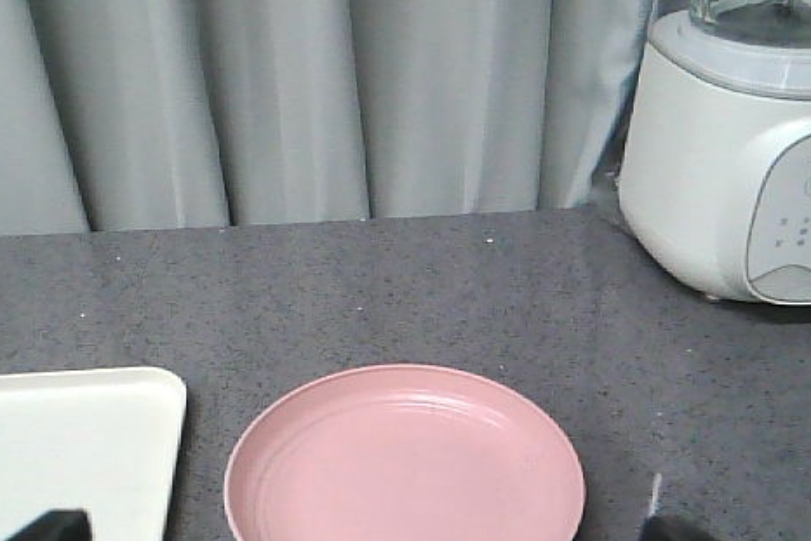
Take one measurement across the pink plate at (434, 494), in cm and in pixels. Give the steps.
Physical size ≈ 19.6 cm
Opposite edges: (225, 494), (583, 494)
Size in pixels = 583 − 225 = 358 px
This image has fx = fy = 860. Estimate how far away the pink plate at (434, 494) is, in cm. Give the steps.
Depth = focal length × physical size ÷ size in pixels = 860 × 19.6 ÷ 358 = 47.1 cm
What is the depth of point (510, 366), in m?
0.606
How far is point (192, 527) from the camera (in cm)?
49.1
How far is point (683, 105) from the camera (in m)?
0.607
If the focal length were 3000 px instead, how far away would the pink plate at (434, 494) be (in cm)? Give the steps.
Depth = focal length × physical size ÷ size in pixels = 3000 × 19.6 ÷ 358 = 164.2 cm
